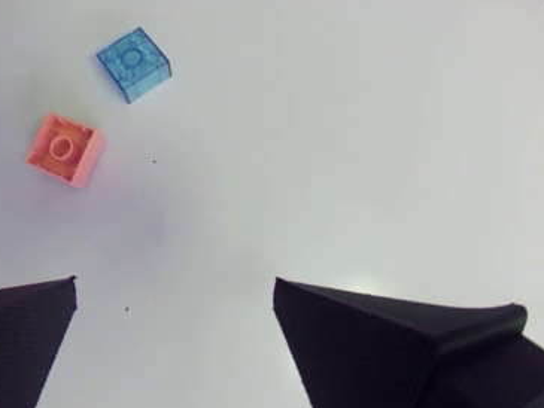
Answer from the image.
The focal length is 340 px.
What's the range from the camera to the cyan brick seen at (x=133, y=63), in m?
about 0.162 metres
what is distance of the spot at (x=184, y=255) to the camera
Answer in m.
about 0.177 metres
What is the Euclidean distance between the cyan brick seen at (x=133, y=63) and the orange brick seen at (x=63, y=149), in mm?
about 62 millimetres
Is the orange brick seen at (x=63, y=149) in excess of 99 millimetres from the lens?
yes
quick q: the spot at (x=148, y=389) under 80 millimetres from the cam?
no
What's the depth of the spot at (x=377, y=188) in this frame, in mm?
about 207 millimetres
